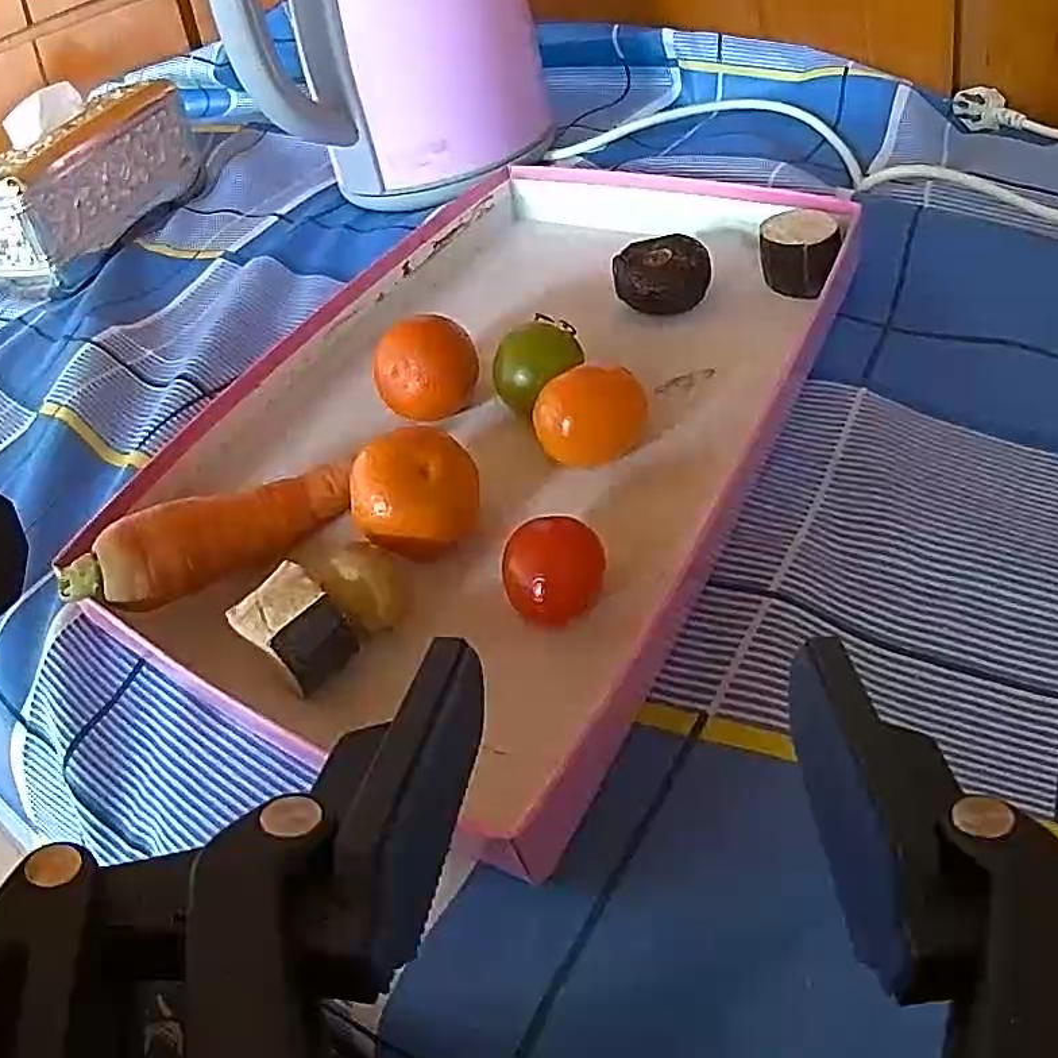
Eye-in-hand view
Give your best guess for how wide the red tomato located at <555, 570> is. Use millimetres. No need to be exact. Digits only. 29
Give the depth of the carrot located at <221, 540> relative to the camera. Use millimetres. No need to be exact. Digits only. 234
How much is the distance from the pink-rimmed tray located at <761, 439> to the red tomato located at <555, 570>, in millimetres? No need to be exact. Digits only. 78
I need the actual distance from the pink kettle located at <397, 7> to the green fruit located at <535, 365>, not the on-screen one. Use millimetres. No need to be exact. Digits only. 245
Distance of the dark round fruit located at <663, 273> relative to the silver tissue box located at <87, 182>, in millimetres? No need to be exact. Digits only. 427
